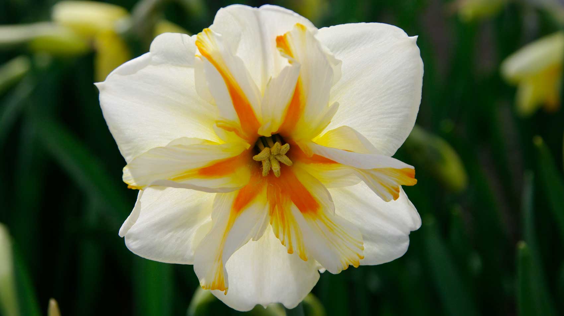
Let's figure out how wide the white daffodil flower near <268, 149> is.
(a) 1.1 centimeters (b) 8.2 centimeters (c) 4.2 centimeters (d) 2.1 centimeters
b
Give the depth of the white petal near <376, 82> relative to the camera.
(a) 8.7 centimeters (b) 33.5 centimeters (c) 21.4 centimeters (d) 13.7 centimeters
c
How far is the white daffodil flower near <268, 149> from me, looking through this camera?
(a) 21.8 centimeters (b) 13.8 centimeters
a
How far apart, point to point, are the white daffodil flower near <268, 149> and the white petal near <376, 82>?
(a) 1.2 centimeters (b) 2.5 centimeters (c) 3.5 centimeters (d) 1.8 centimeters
c
